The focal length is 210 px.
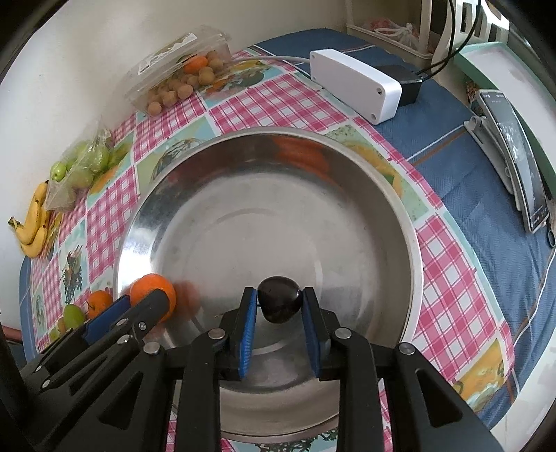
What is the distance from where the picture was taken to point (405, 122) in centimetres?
16.9

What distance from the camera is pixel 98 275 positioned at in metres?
0.190

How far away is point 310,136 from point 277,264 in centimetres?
9.7

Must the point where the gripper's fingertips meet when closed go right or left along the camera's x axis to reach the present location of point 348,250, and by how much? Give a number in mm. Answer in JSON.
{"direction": "right", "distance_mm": 49}

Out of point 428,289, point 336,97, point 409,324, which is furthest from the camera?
point 336,97

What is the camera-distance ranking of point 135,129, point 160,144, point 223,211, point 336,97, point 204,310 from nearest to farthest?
point 204,310 → point 223,211 → point 336,97 → point 160,144 → point 135,129

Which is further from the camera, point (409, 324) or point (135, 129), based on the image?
point (135, 129)

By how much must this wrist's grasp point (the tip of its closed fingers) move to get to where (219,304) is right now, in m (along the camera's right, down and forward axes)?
(-0.045, 0.013, 0.024)

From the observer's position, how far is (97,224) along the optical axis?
21.6 cm

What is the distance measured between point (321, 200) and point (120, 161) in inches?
11.53

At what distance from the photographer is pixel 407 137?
0.536 ft

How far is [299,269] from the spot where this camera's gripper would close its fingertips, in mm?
29

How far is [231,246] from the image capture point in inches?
6.49

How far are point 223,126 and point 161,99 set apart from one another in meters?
0.157

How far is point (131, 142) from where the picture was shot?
258 millimetres

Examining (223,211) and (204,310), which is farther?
(223,211)

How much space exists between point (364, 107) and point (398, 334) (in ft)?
0.649

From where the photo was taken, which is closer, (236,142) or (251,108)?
(236,142)

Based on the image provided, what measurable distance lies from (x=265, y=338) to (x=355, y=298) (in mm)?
68

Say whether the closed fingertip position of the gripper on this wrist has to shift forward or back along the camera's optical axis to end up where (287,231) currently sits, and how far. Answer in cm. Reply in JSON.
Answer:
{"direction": "forward", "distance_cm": 3.0}

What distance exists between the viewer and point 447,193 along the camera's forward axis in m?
0.139

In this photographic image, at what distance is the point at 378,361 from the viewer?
2.59 inches

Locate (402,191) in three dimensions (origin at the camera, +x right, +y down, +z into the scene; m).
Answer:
(0.102, -0.039, 0.149)

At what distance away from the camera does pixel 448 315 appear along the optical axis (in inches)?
4.40

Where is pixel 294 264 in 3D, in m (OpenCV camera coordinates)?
(0.012, 0.018, 0.151)

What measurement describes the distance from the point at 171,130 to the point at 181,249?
0.564 feet

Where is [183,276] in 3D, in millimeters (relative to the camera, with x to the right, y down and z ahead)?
(-79, 31, 165)
